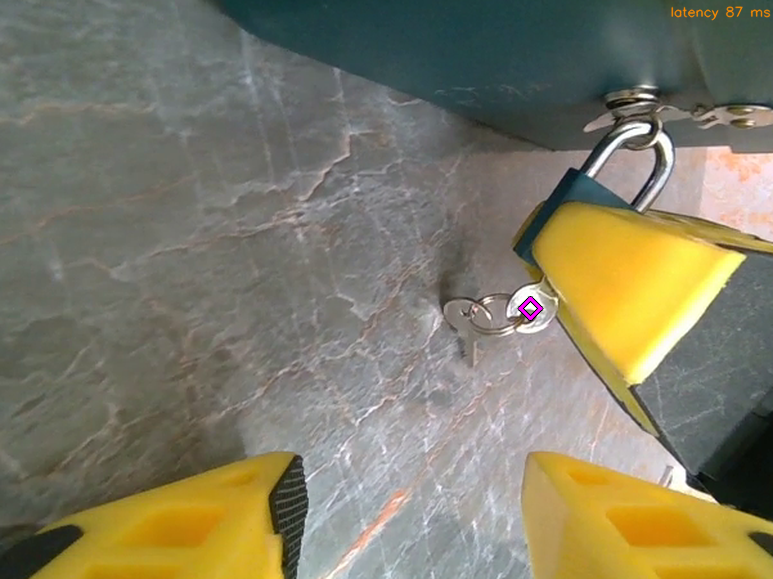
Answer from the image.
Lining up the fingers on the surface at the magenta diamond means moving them 1.2 inches right and 0.4 inches up.
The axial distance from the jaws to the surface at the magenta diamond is 1.8 inches.
